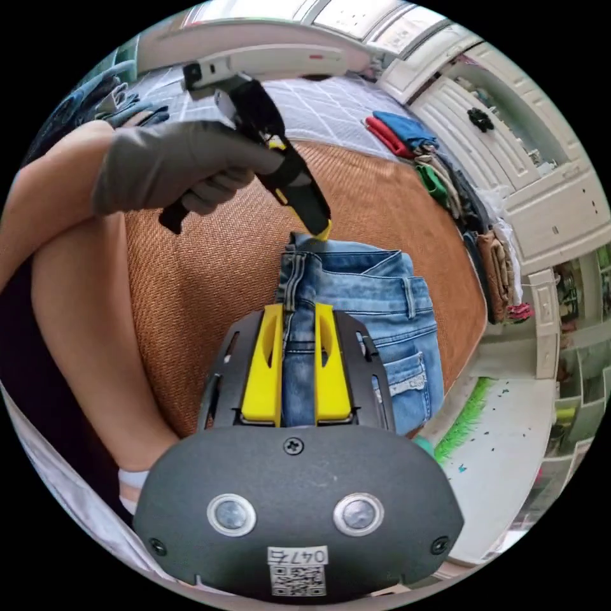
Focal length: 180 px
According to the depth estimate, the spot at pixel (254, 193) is 212 mm from the camera.
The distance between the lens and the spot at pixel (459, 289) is 379 mm.
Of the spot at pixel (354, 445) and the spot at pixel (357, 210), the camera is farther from the spot at pixel (357, 210).
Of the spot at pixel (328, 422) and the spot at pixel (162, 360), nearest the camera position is the spot at pixel (328, 422).
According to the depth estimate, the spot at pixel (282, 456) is 41 mm from the camera.
